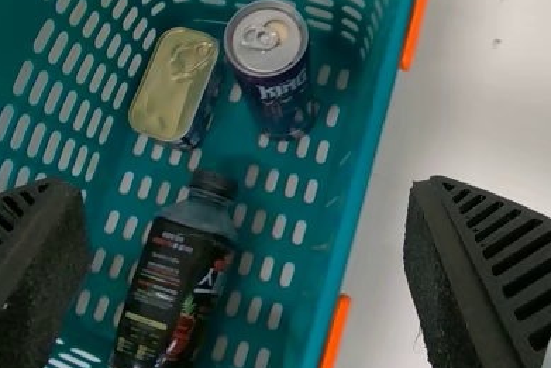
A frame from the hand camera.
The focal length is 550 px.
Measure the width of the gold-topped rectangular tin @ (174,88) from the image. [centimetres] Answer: 6.5 cm
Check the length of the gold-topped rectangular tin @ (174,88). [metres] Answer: 0.102 m
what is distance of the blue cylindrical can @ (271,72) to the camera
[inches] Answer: 13.9 in
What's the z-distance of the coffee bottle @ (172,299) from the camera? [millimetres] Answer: 401 mm
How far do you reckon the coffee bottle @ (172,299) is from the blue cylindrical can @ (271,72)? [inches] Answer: 7.1 in
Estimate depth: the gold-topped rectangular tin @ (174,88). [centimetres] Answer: 46.7 cm
